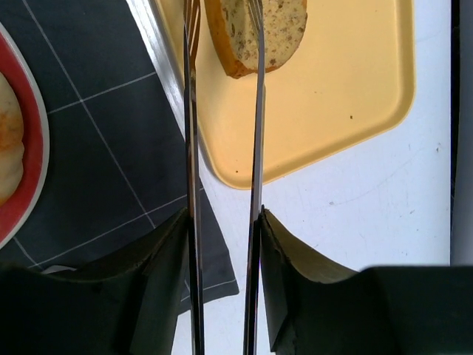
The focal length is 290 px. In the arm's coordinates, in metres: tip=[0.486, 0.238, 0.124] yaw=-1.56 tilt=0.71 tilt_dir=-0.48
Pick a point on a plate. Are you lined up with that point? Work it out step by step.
Plate: pixel (17, 208)
Spot straight below the gripper: (183, 171)
Error right in the picture ≈ -0.111 m
Error up in the picture ≈ -0.010 m
Picture right, in the arm's axes = (cos(yaw), sin(yaw)) = (cos(-1.56), sin(-1.56)) = (0.011, -1.000)
Picture up, in the arm's axes = (-sin(yaw), cos(yaw)) = (1.000, 0.011)
Move = error right × picture right + error up × picture up = -0.111 × (0.011, -1.000) + (-0.010) × (1.000, 0.011) = (-0.011, 0.111) m
Target = tip + move = (0.486, 0.238) + (-0.011, 0.111) = (0.475, 0.349) m
Length of the move = √((-0.011)² + 0.111²) = 0.112 m
Lined up (within 0.02 m)? 0.112 ≥ 0.02, so no
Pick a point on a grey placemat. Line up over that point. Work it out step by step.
Grey placemat: pixel (115, 180)
Spot straight below the gripper: (183, 171)
Error right in the picture ≈ -0.052 m
Error up in the picture ≈ -0.002 m
Picture right, in the arm's axes = (cos(yaw), sin(yaw)) = (cos(-1.56), sin(-1.56)) = (0.011, -1.000)
Picture up, in the arm's axes = (-sin(yaw), cos(yaw)) = (1.000, 0.011)
Move = error right × picture right + error up × picture up = -0.052 × (0.011, -1.000) + (-0.002) × (1.000, 0.011) = (-0.003, 0.052) m
Target = tip + move = (0.486, 0.238) + (-0.003, 0.052) = (0.483, 0.290) m
Length of the move = √((-0.003)² + 0.052²) = 0.052 m
Lined up before moving (within 0.02 m)? 0.052 ≥ 0.02, so no
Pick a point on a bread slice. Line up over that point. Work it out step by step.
Bread slice: pixel (233, 38)
Spot straight below the gripper: (183, 171)
Error right in the picture ≈ 0.033 m
Error up in the picture ≈ 0.098 m
Picture right, in the arm's axes = (cos(yaw), sin(yaw)) = (cos(-1.56), sin(-1.56)) = (0.011, -1.000)
Picture up, in the arm's axes = (-sin(yaw), cos(yaw)) = (1.000, 0.011)
Move = error right × picture right + error up × picture up = 0.033 × (0.011, -1.000) + 0.098 × (1.000, 0.011) = (0.098, -0.032) m
Target = tip + move = (0.486, 0.238) + (0.098, -0.032) = (0.584, 0.206) m
Length of the move = √(0.098² + (-0.032)²) = 0.103 m
Lined up before moving (within 0.02 m)? 0.103 ≥ 0.02, so no
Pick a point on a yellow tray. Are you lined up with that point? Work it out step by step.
Yellow tray: pixel (344, 90)
Spot straight below the gripper: (183, 171)
Error right in the picture ≈ 0.153 m
Error up in the picture ≈ 0.066 m
Picture right, in the arm's axes = (cos(yaw), sin(yaw)) = (cos(-1.56), sin(-1.56)) = (0.011, -1.000)
Picture up, in the arm's axes = (-sin(yaw), cos(yaw)) = (1.000, 0.011)
Move = error right × picture right + error up × picture up = 0.153 × (0.011, -1.000) + 0.066 × (1.000, 0.011) = (0.068, -0.152) m
Target = tip + move = (0.486, 0.238) + (0.068, -0.152) = (0.554, 0.086) m
Length of the move = √(0.068² + (-0.152)²) = 0.167 m
Lined up (within 0.02 m)? 0.167 ≥ 0.02, so no
